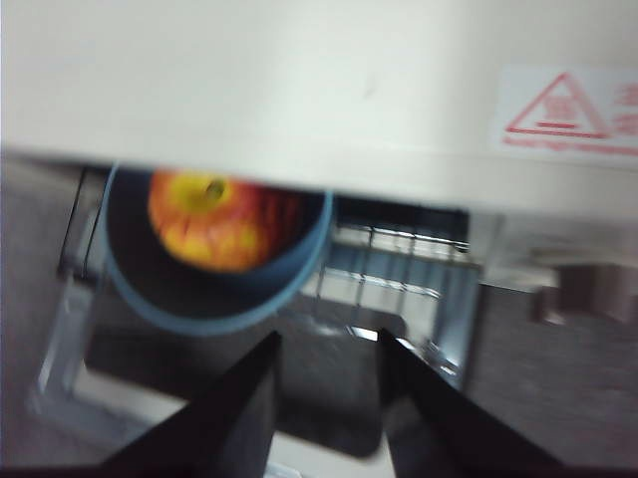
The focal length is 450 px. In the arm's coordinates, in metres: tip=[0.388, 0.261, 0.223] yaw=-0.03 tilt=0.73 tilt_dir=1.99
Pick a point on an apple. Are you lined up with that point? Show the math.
Apple: pixel (214, 220)
Where the gripper would land, going straight down: (429, 356)
Offset right in the image: about -0.073 m
Offset up in the image: about 0.057 m
Image right, in the arm's axes = (cos(yaw), sin(yaw)) = (cos(-0.03), sin(-0.03)) = (1.000, -0.030)
Image up, in the arm's axes = (-sin(yaw), cos(yaw)) = (0.030, 1.000)
Move = offset right * image right + offset up * image up = -0.073 * (1.000, -0.030) + 0.057 * (0.030, 1.000) = (-0.071, 0.059) m
Target = tip + move = (0.388, 0.261) + (-0.071, 0.059) = (0.317, 0.320) m
Length of the move = sqrt((-0.071)^2 + 0.059^2) = 0.092 m
Lined up (within 0.02 m)? 0.092 >= 0.02, so no
